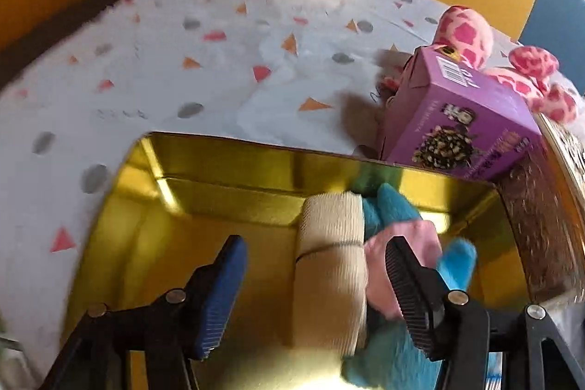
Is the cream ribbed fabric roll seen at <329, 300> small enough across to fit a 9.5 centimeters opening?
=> Yes.
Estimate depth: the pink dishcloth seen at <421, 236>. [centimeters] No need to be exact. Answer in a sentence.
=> Relative to the camera, the pink dishcloth seen at <421, 236> sits at a depth of 16 centimeters.
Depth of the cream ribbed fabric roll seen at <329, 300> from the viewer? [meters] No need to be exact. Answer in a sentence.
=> The cream ribbed fabric roll seen at <329, 300> has a depth from the camera of 0.14 meters.
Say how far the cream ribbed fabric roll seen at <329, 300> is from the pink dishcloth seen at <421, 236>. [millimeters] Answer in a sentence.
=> From the cream ribbed fabric roll seen at <329, 300> to the pink dishcloth seen at <421, 236> it is 66 millimeters.
